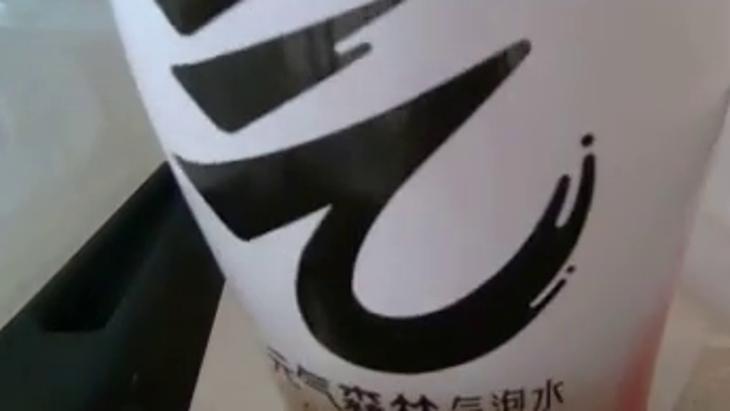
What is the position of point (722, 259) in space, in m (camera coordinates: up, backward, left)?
(-0.013, -0.148, -0.081)

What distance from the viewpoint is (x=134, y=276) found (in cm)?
8.9

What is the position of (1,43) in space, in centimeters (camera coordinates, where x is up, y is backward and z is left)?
(2.1, -9.4, 4.5)

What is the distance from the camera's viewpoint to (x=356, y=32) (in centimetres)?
5.6

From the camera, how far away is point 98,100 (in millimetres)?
100

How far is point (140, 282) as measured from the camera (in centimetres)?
8.7

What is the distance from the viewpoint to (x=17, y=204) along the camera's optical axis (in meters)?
0.09

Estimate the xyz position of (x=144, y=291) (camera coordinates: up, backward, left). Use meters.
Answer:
(-0.010, -0.085, 0.025)

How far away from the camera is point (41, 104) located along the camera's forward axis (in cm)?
9.6

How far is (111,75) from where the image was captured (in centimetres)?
10.1

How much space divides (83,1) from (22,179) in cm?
2.5

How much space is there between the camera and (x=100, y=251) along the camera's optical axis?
9.1 centimetres

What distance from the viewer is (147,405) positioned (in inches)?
3.30
